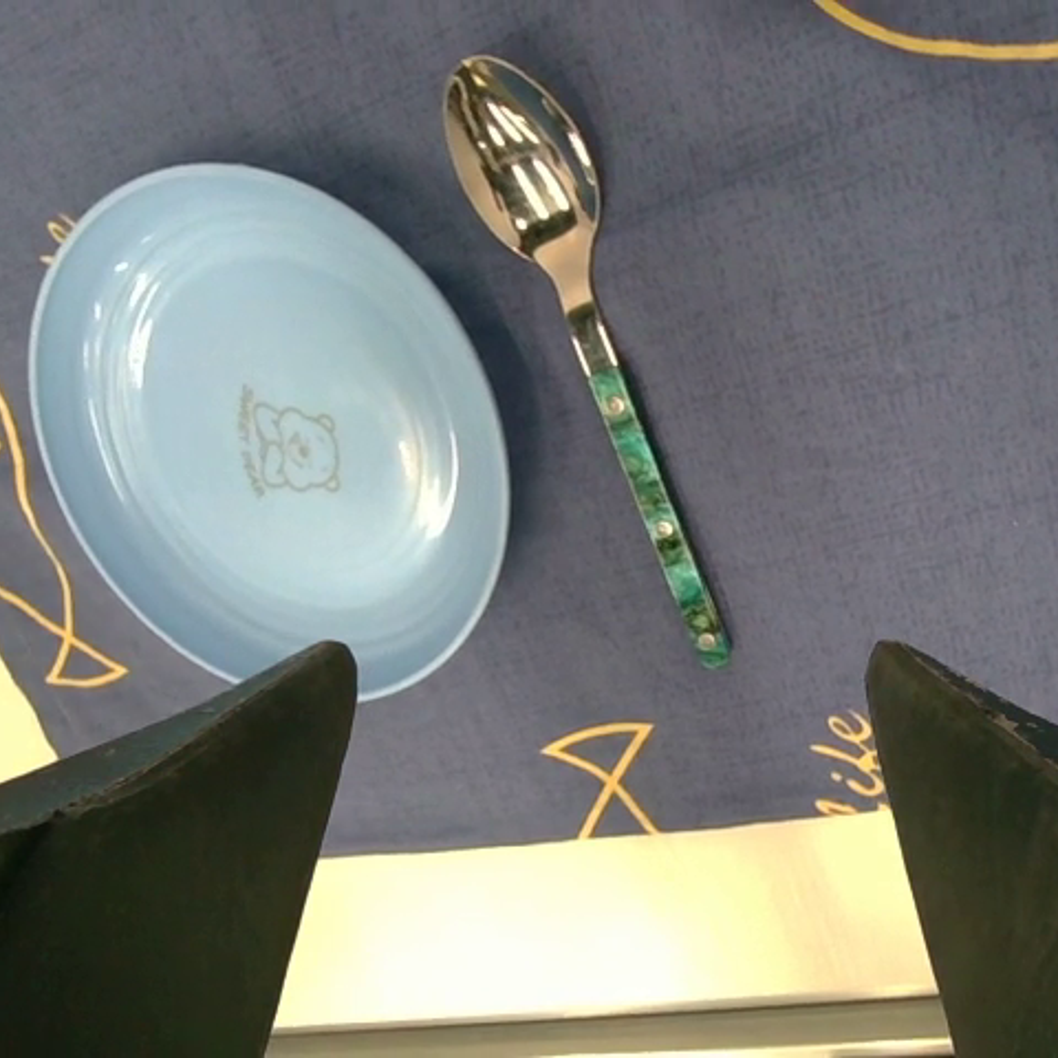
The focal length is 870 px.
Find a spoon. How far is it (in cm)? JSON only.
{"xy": [521, 155], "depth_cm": 25.0}
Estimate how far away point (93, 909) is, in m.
0.07
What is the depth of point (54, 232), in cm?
32.6
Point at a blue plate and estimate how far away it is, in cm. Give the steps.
Pixel: (265, 417)
Edges: (143, 180), (397, 688)
Span in pixels = sqrt((397 - 143)**2 + (688 - 180)**2) = 568 px
Real span ~ 19.7 cm
Distance = focal length * real span / span in pixels = 870 * 19.7 / 568 = 30.2 cm
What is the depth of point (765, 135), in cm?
25.2
